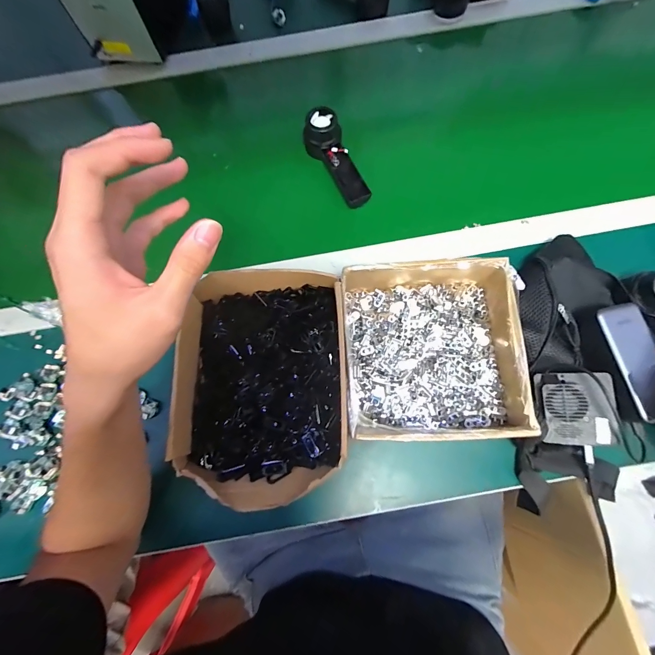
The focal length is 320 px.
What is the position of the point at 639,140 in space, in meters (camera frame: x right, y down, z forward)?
(0.969, -0.580, 0.996)

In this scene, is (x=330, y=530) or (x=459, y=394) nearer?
(x=459, y=394)

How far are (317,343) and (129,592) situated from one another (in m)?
0.652

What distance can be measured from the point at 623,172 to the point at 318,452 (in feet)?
4.424

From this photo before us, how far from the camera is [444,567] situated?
489 mm

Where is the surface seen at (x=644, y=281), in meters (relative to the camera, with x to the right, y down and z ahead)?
(0.394, -0.057, 0.399)

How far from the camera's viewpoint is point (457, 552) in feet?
1.614

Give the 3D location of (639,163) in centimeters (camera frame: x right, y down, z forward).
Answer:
(99.3, -52.4, 102.1)

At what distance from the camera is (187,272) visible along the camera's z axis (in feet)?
0.584

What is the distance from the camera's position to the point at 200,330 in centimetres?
42.6

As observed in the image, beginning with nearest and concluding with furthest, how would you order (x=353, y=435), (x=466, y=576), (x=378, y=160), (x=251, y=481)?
(x=353, y=435) → (x=251, y=481) → (x=466, y=576) → (x=378, y=160)

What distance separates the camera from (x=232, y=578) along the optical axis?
1.693 ft

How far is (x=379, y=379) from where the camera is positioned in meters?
0.395

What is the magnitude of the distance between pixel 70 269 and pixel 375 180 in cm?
123.4

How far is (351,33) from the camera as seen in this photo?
63.2 centimetres

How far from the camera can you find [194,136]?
79.1 cm

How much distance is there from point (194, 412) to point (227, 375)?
0.187 feet

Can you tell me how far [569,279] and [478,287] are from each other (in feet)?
0.337

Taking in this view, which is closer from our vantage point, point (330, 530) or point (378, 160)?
point (330, 530)

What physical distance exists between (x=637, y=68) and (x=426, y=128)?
572mm

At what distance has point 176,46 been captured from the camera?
0.612 m

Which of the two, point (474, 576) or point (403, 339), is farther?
point (474, 576)

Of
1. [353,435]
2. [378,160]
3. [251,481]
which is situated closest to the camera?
[353,435]
